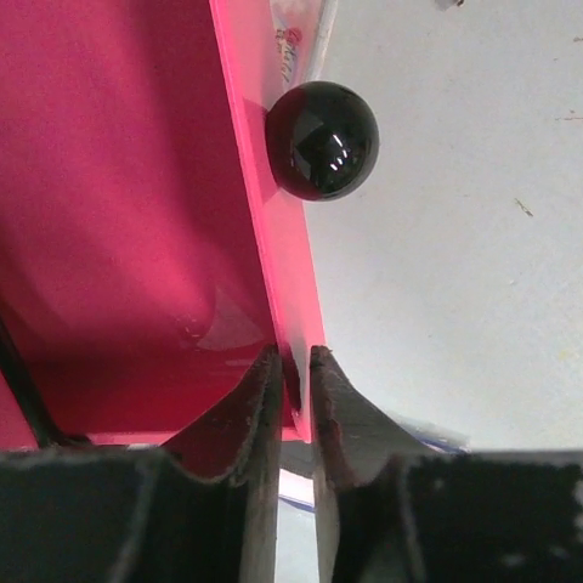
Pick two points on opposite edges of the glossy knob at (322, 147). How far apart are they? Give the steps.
Physical span ≈ 2.9 cm
Endpoints: (322, 81), (322, 199)
Apparent span = 199 - 81 = 118 px
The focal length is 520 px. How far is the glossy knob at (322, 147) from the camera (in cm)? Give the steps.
Distance = focal length · physical span / apparent span = 520 · 2.9 / 118 = 12.8 cm
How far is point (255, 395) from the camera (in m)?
0.103
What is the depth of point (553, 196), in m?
0.217
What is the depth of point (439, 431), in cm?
27.4
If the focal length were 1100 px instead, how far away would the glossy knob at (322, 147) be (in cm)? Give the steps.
Distance = focal length · physical span / apparent span = 1100 · 2.9 / 118 = 27.0 cm
